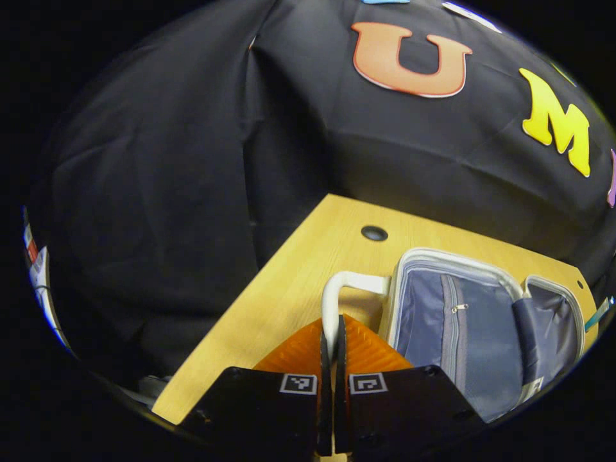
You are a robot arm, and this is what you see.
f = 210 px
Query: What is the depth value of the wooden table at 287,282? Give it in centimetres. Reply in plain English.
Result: It's roughly 25.7 cm from the lens.
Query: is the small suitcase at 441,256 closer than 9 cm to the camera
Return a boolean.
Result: False
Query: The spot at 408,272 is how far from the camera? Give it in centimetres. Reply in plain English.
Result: Close to 20.8 cm.
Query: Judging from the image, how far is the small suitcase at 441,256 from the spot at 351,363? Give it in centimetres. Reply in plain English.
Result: Straight line: 20.5 cm.
